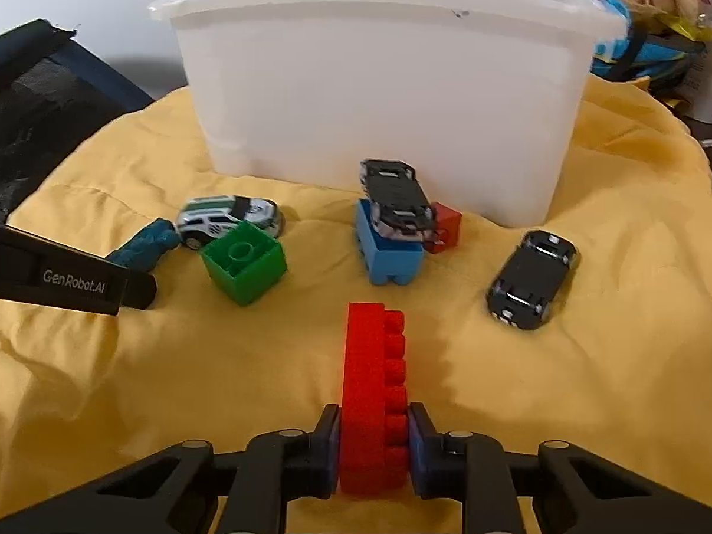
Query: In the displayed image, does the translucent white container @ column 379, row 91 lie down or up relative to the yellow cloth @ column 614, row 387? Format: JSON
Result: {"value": "up"}
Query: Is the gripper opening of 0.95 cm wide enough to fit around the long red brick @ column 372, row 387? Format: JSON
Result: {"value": false}
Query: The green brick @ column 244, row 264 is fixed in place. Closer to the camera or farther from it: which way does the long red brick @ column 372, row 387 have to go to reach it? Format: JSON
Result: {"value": "farther"}
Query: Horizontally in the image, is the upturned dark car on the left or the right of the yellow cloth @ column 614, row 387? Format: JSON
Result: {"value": "left"}
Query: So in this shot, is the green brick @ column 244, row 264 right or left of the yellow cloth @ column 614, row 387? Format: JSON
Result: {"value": "left"}
